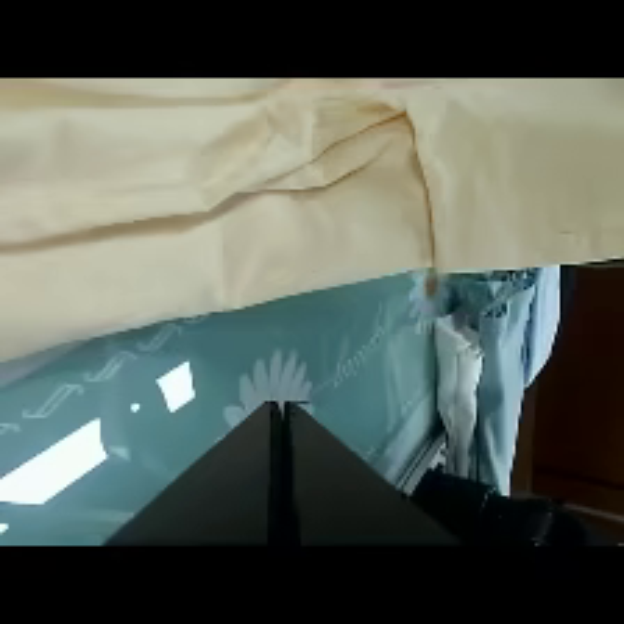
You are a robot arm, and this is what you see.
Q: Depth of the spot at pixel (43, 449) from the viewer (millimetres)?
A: 296 mm
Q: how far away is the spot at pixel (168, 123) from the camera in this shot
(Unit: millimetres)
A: 331 mm
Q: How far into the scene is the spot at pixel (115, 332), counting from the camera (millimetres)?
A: 324 mm
